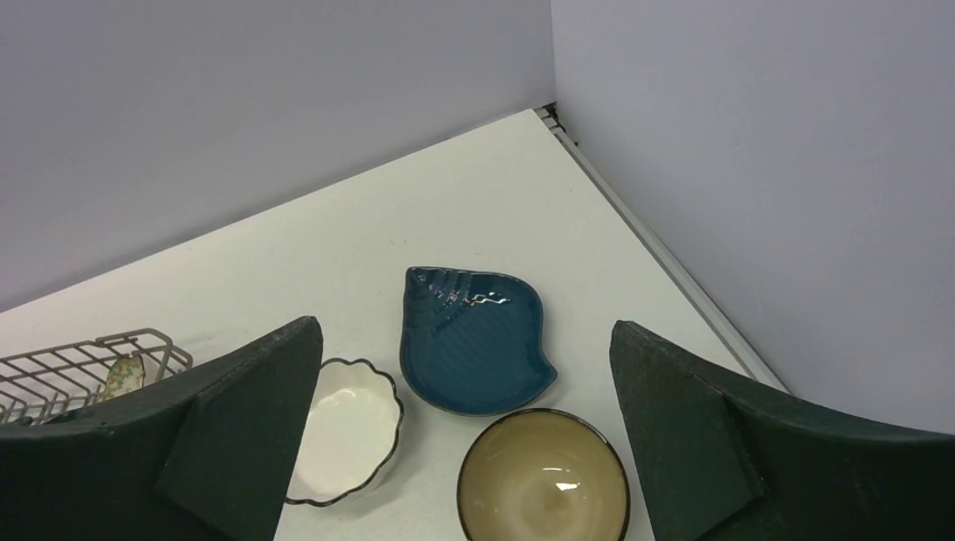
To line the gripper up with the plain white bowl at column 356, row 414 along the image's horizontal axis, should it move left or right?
left
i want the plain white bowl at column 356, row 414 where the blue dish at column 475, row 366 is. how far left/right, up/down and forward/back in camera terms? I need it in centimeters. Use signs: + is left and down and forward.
[-12.2, -4.9, -0.1]
